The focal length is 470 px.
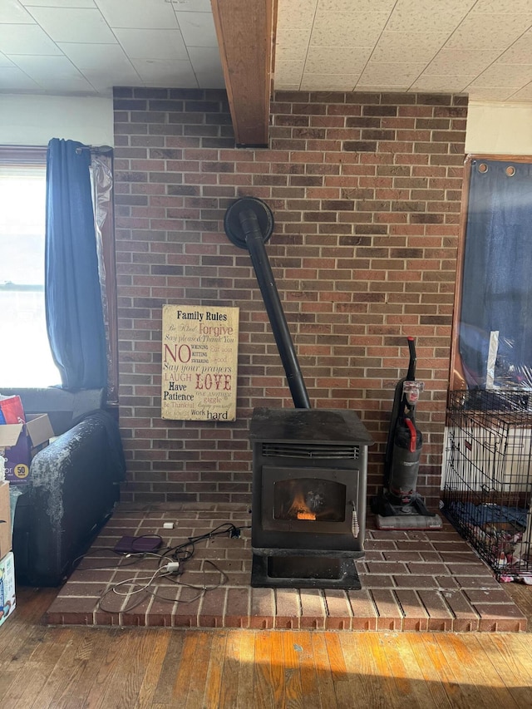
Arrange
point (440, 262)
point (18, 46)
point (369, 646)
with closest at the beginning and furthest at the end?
point (369, 646), point (18, 46), point (440, 262)

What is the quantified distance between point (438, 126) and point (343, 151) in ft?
1.90

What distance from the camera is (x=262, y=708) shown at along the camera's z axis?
5.37 feet

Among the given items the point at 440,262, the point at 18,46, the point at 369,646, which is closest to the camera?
the point at 369,646

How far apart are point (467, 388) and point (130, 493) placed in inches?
88.6

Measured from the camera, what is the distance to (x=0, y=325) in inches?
123

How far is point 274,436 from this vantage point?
2.11m

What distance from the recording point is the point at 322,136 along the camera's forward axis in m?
2.80

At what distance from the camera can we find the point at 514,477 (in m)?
3.07

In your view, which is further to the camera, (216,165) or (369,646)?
(216,165)

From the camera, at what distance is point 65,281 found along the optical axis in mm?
2906

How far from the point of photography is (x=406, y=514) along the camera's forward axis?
277cm

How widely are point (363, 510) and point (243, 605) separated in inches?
26.5

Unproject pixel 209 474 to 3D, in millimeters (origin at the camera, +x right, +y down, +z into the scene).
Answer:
(-364, 765, 3025)

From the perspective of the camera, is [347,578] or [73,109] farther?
[73,109]

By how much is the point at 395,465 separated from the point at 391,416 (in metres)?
0.35

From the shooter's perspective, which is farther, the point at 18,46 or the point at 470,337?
the point at 470,337

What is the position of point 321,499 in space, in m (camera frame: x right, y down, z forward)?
(0.25, 0.66, 2.17)

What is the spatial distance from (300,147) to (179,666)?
2.68 meters

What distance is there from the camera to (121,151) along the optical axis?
2822 millimetres

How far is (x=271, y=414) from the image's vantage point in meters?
2.44

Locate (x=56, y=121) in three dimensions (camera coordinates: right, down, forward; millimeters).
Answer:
(-1308, -1451, 2949)

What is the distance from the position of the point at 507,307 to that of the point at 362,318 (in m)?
0.94
